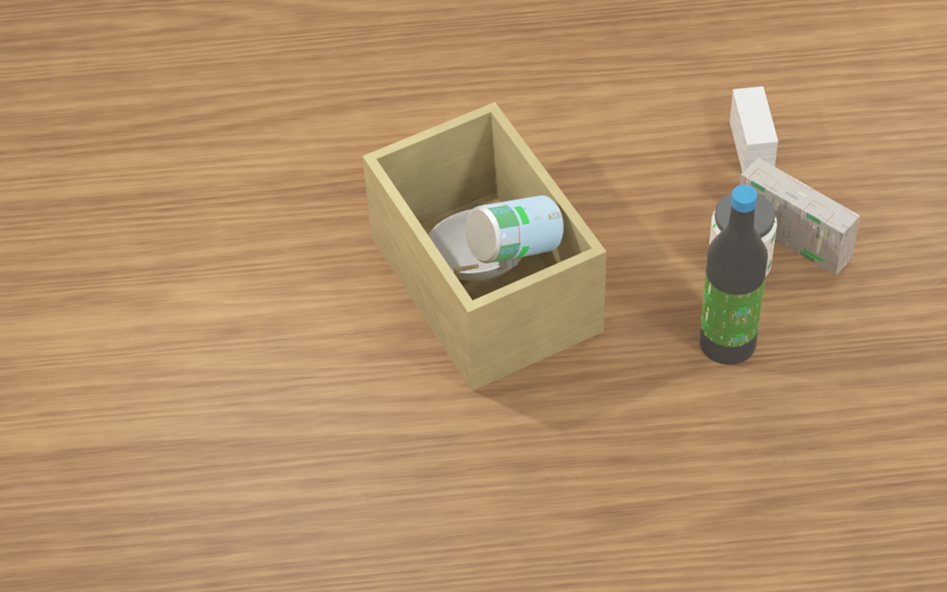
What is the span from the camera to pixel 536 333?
270.6 cm

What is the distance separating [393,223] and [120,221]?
16.86 inches

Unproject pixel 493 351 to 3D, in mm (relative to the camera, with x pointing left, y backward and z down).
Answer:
(-25, -2687, 72)

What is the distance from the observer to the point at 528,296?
2.635 m

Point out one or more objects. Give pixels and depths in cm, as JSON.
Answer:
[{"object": "block", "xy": [752, 126], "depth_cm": 291.1}, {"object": "bottle", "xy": [734, 285], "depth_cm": 261.0}]

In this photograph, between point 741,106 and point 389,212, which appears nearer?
point 389,212

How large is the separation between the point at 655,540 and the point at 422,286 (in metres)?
0.463

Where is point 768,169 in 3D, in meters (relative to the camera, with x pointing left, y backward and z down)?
(-0.402, -2.832, -0.173)

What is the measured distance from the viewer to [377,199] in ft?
9.120

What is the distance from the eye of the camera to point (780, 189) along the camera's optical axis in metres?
2.809

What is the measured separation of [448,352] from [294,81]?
563 mm

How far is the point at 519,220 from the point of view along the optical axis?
2.642 metres

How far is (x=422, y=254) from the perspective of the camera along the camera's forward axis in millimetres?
2685

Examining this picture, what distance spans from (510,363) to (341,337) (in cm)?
23.7

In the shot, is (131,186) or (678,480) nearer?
(678,480)

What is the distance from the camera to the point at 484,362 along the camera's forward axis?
2696 mm

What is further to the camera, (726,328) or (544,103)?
(544,103)

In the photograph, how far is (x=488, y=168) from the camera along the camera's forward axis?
2.890 meters
